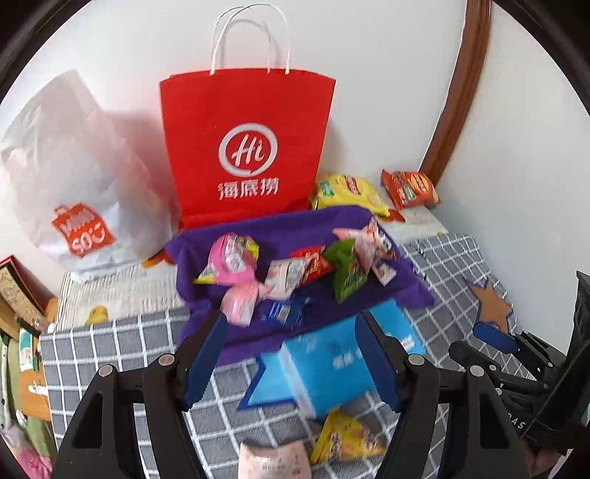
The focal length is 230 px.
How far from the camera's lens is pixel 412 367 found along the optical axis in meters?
0.07

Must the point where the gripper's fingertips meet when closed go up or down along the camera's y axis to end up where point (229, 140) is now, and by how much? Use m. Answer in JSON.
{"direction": "up", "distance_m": 0.190}

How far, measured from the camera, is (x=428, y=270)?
382mm

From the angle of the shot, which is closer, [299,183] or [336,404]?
[336,404]

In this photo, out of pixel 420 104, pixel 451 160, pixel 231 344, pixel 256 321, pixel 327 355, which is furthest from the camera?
pixel 451 160

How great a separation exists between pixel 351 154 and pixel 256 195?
0.933 ft

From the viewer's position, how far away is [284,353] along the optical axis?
0.22 meters

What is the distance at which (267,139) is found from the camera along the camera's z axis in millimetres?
288

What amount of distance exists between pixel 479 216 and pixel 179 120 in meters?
0.74

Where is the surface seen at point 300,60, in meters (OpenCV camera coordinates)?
(0.017, -0.344, 0.289)

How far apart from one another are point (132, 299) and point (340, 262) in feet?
1.04

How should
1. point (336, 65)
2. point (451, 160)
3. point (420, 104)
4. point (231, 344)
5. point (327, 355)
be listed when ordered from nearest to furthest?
point (327, 355), point (231, 344), point (336, 65), point (420, 104), point (451, 160)

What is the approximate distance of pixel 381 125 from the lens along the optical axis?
455 mm

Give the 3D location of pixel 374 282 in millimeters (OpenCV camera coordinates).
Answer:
(135, 43, 348)

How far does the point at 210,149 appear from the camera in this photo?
0.27 meters

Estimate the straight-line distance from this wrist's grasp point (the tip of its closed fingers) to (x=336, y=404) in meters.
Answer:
0.13

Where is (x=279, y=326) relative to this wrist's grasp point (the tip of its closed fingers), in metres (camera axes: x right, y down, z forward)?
(-0.014, 0.054, 0.145)

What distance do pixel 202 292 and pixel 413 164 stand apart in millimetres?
674

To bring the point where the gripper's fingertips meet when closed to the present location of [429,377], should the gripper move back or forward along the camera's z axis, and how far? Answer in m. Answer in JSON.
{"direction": "back", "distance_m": 0.071}

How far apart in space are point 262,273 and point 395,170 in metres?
0.51

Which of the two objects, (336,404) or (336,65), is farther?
(336,65)

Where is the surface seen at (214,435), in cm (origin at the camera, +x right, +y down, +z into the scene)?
(-8.6, 20.0, 18.2)

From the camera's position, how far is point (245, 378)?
0.776ft

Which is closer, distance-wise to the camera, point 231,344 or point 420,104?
point 231,344

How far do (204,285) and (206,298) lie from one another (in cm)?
2.8

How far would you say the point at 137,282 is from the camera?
0.30 metres

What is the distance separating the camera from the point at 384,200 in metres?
0.54
